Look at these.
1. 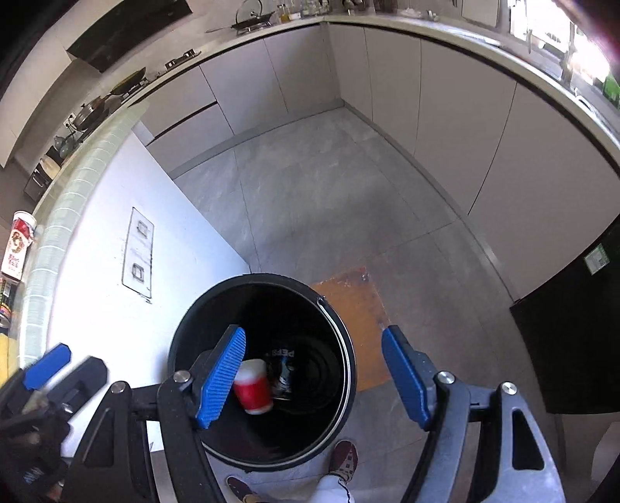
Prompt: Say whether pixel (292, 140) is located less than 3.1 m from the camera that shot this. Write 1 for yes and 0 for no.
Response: 1

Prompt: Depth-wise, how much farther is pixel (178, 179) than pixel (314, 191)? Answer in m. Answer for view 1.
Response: 0.36 m

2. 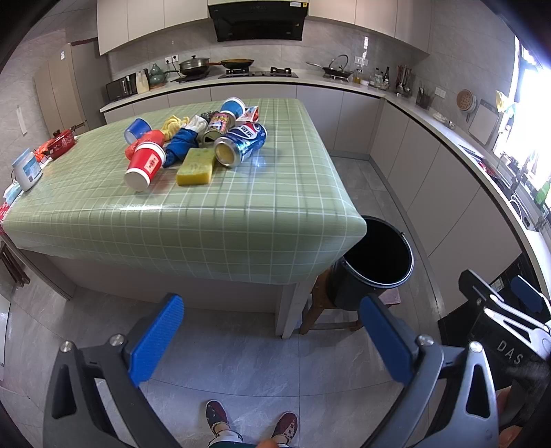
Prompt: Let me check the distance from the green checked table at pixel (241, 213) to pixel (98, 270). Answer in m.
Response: 0.99 m

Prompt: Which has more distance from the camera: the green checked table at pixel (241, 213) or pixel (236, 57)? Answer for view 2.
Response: Pixel (236, 57)

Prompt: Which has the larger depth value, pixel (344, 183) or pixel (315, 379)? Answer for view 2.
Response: Pixel (344, 183)

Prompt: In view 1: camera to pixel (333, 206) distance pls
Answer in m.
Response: 1.14 m

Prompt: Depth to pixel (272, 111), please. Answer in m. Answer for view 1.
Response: 1.42 m

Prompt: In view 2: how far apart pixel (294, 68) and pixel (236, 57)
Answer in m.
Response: 0.61 m

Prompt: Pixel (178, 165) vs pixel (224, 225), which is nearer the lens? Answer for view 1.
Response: Pixel (224, 225)

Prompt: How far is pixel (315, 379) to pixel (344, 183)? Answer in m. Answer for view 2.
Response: 1.53 m

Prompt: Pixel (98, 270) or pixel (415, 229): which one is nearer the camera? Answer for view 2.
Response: Pixel (98, 270)

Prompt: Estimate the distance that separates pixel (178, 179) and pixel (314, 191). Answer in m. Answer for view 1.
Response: 1.16 m

